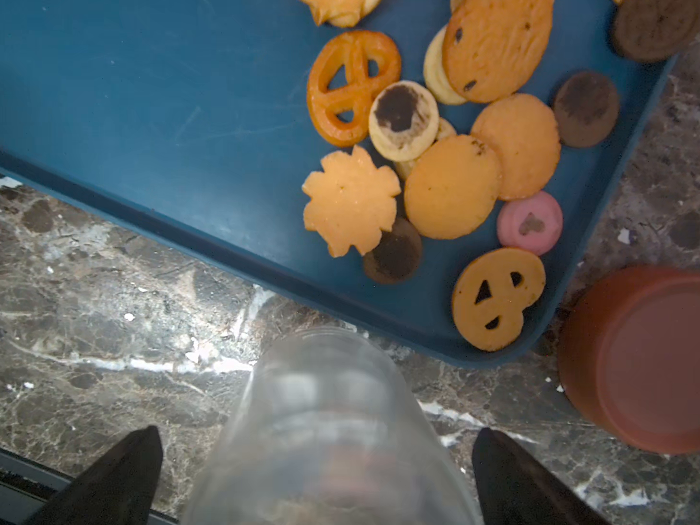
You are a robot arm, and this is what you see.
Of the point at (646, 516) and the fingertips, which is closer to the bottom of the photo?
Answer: The point at (646, 516).
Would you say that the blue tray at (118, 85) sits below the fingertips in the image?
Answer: No.
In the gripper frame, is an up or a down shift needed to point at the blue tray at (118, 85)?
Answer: Up.
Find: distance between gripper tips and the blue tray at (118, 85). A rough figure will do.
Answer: 0.17m.
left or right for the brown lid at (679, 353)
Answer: Right.
